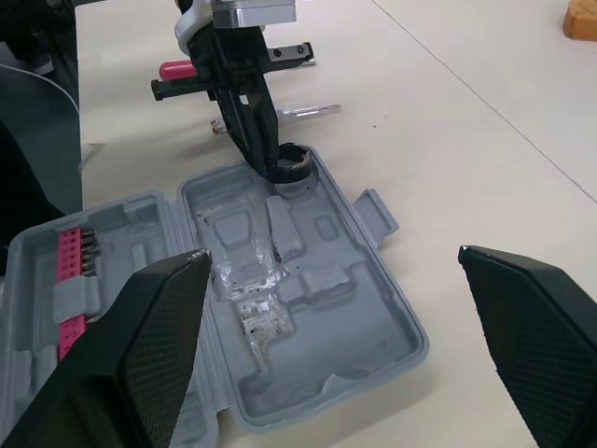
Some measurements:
Estimate the camera's range to the point at (416, 400). No need to be exact.

Somewhere near 221 millimetres.

Estimate the camera's range to the point at (560, 388). No need to be exact.

Somewhere near 64 millimetres.

Estimate the camera's range to the point at (534, 421). No need to be exact.

Somewhere near 71 millimetres.

Estimate the camera's range to the point at (282, 196). No need to be exact.

Somewhere near 298 millimetres.

Estimate the camera's range to the point at (160, 305). No need to be exact.

Somewhere near 68 millimetres.

Estimate the camera's range to the point at (125, 267). No need to be exact.

Somewhere near 271 millimetres.

Compute the norm of the vector from the point at (560, 388) to the point at (416, 400). No need to be exact.

roughly 178 millimetres

Let me know the depth of the point at (402, 344). No need to be exact.

Somewhere near 229 millimetres.

